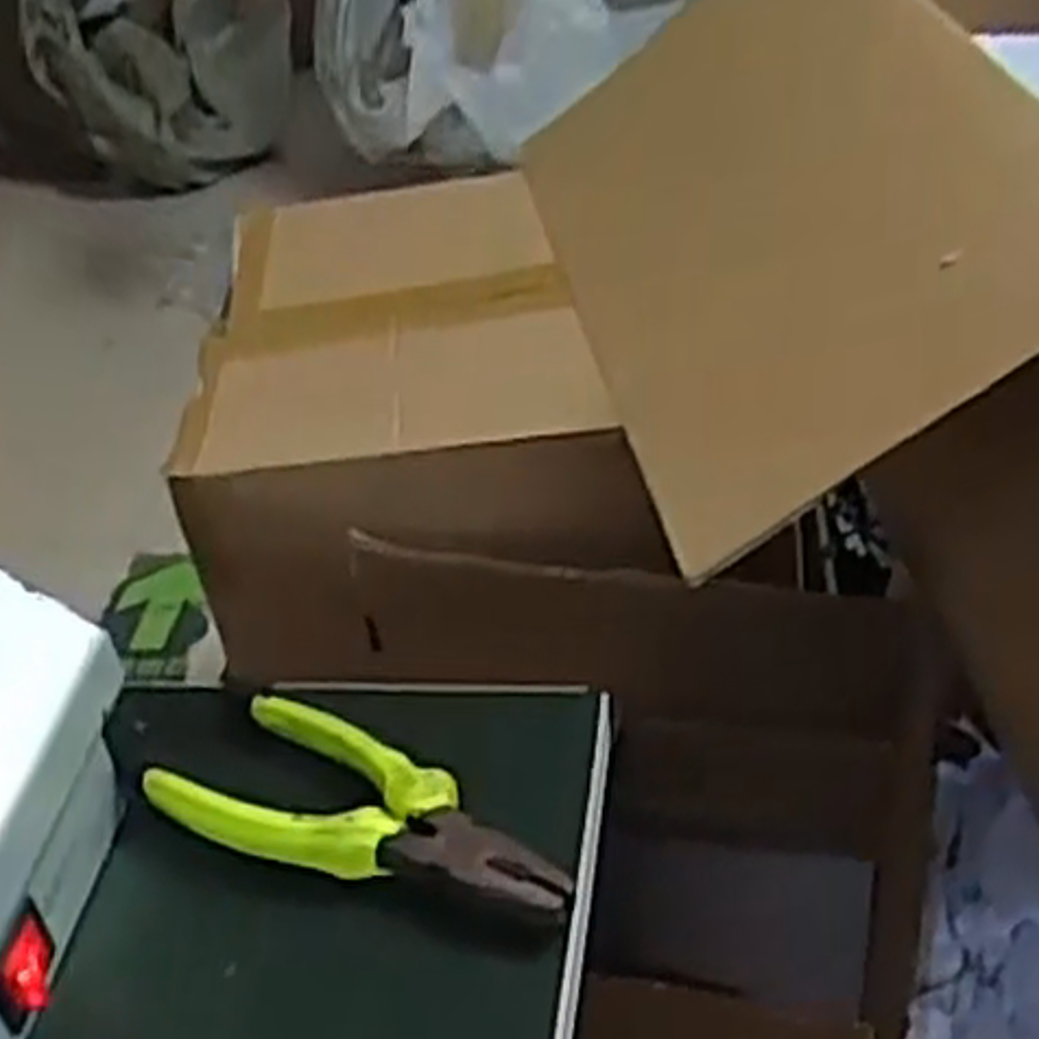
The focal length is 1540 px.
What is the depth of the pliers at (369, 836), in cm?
47.3
